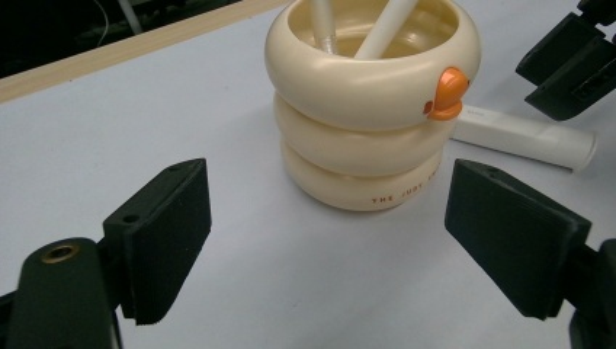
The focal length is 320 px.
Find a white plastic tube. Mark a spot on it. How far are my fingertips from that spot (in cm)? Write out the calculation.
Where the fingertips would meet: pixel (336, 192), depth ≈ 11.2 cm
White plastic tube: pixel (561, 146), depth ≈ 19.1 cm
Forward = object depth - fingertip depth = 19.1 - 11.2 = 7.9 cm
Right of the fingertips ≈ 14.6 cm
Down from the fingertips ≈ -2.4 cm
Distance = √(forward² + right² + down²) = √(7.9² + 14.6² + (-2.4)²) = 16.8 cm
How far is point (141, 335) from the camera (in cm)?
15.4
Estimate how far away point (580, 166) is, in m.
0.192
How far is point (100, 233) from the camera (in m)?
0.193
